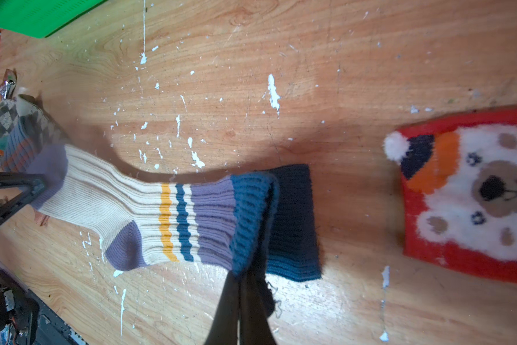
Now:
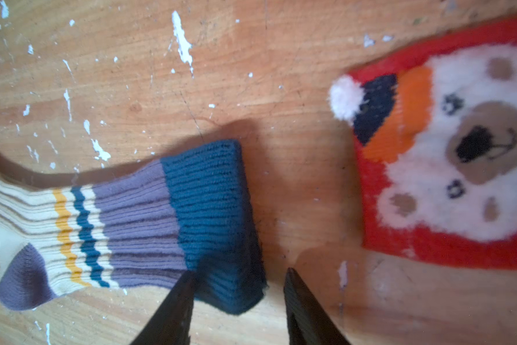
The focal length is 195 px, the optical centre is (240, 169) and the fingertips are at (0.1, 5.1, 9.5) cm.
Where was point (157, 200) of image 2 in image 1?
[229, 206]
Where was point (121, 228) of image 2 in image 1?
[207, 219]
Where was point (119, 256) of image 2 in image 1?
[205, 239]
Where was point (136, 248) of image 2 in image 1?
[216, 236]
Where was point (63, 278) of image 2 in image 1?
[156, 250]
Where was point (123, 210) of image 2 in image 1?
[209, 207]
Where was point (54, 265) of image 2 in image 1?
[151, 239]
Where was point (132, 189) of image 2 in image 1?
[215, 194]
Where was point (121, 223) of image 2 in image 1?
[207, 215]
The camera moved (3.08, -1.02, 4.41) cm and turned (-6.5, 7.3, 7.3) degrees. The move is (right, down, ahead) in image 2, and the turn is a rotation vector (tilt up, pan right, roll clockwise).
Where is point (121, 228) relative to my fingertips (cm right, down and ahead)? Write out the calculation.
In image 1: (207, 219)
Lens distortion: small
Corrected for the turn = (207, 219) rotated by (6.5, -7.3, -7.3) degrees = (187, 202)
Shift in x = 187 − 121 = 66 px
Pixels from centre = 187 − 240 = -53 px
Depth = (focal length × move right − pixels from centre × move ahead) ÷ shift = (195 × 3.08 − (-53) × 4.41) ÷ 66 = (600.6 − (-233.73)) ÷ 66 = 834.33 ÷ 66 = 12.6 cm
Right of the camera ≈ -7.7 cm
Down from the camera ≈ 3.6 cm
From the fingertips = (right, down, depth) − fingertips = (-7.7, 3.6, 12.6) − (0.1, 5.1, 9.5) = (-7.8, -1.5, 3.1) cm
Is that point where the fingertips would close? no
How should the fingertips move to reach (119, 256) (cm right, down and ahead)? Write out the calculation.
In image 1: (205, 239)
Lens distortion: small
Corrected for the turn = (205, 239) rotated by (6.5, -7.3, -7.3) degrees = (188, 222)
Shift in x = 188 − 119 = 69 px
Pixels from centre = 188 − 240 = -52 px
Depth = (focal length × move right − pixels from centre × move ahead) ÷ shift = (195 × 3.08 − (-52) × 4.41) ÷ 69 = (600.6 − (-229.32)) ÷ 69 = 829.92 ÷ 69 = 12.0 cm
Right of the camera ≈ -7.5 cm
Down from the camera ≈ 5.0 cm
From the fingertips = (right, down, depth) − fingertips = (-7.5, 5.0, 12.0) − (0.1, 5.1, 9.5) = (-7.6, -0.1, 2.5) cm
Is that point where the fingertips would close? no
